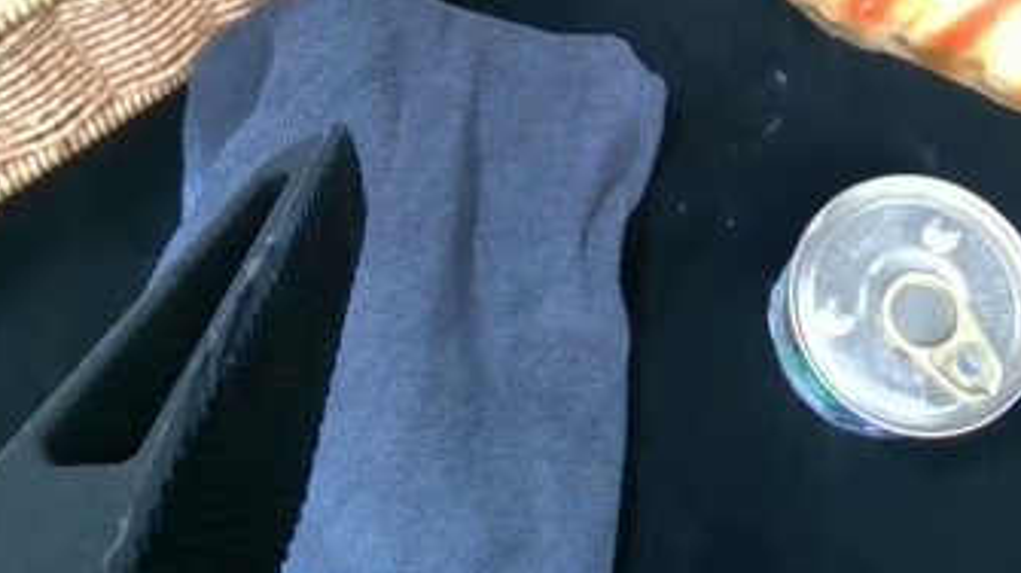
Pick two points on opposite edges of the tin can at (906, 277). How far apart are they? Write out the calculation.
Real size ≈ 6.5 cm
Endpoints: (906, 178), (906, 434)
Apparent size = 434 − 178 = 256 px
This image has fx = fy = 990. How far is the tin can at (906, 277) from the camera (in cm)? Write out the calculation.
Depth = focal length × real size ÷ apparent size = 990 × 6.5 ÷ 256 = 25.1 cm
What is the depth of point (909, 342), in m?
0.245
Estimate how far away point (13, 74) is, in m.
0.236
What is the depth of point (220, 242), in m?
0.097
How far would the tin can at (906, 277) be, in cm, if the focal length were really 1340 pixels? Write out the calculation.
Depth = focal length × real size ÷ apparent size = 1340 × 6.5 ÷ 256 = 34.0 cm
